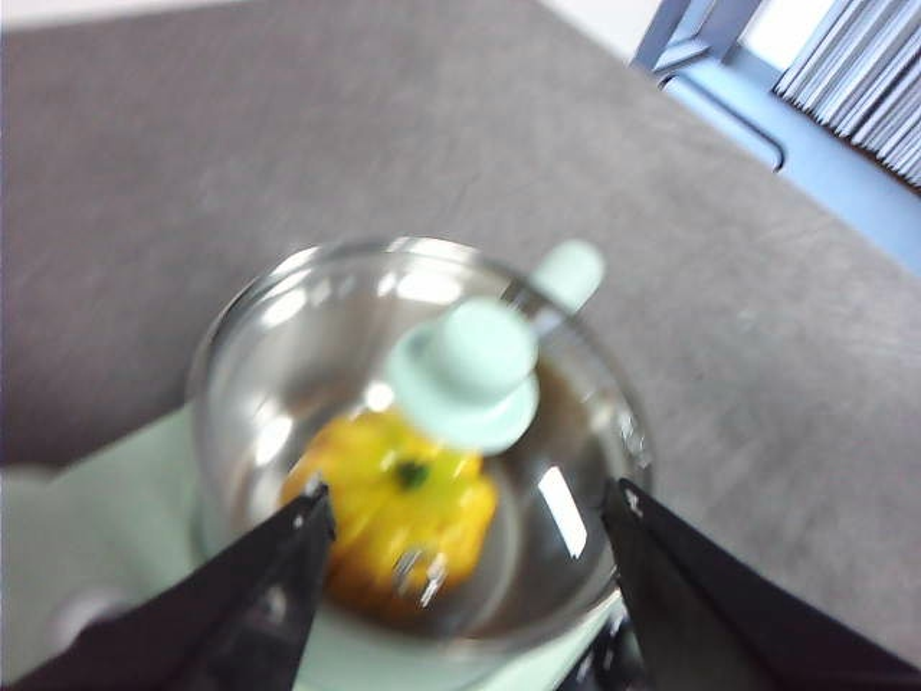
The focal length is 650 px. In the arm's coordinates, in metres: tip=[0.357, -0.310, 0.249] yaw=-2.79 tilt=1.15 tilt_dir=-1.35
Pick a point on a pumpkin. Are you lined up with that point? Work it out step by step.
Pumpkin: pixel (396, 510)
Going straight down, the gripper lands at: (402, 641)
Error right in the image: about 0.001 m
Error up in the image: about 0.058 m
Image right, in the arm's axes = (cos(yaw), sin(yaw)) = (cos(-2.79), sin(-2.79)) = (-0.939, -0.344)
Image up, in the arm's axes = (-sin(yaw), cos(yaw)) = (0.344, -0.939)
Move = error right * image right + error up * image up = 0.001 * (-0.939, -0.344) + 0.058 * (0.344, -0.939) = (0.019, -0.055) m
New position = tip + move = (0.357, -0.310) + (0.019, -0.055) = (0.376, -0.365) m
Length of the move = sqrt(0.019^2 + (-0.055)^2) = 0.058 m
Lined up (within 0.02 m)? 0.058 >= 0.02, so no
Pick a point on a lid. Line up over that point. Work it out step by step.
Lid: pixel (462, 372)
Going straight down, the gripper lands at: (402, 641)
Error right in the image: about 0.005 m
Error up in the image: about 0.061 m
Image right, in the arm's axes = (cos(yaw), sin(yaw)) = (cos(-2.79), sin(-2.79)) = (-0.939, -0.344)
Image up, in the arm's axes = (-sin(yaw), cos(yaw)) = (0.344, -0.939)
Move = error right * image right + error up * image up = 0.005 * (-0.939, -0.344) + 0.061 * (0.344, -0.939) = (0.016, -0.059) m
New position = tip + move = (0.357, -0.310) + (0.016, -0.059) = (0.373, -0.369) m
Length of the move = sqrt(0.016^2 + (-0.059)^2) = 0.061 m
Lined up before the move (within 0.02 m)? 0.061 >= 0.02, so no
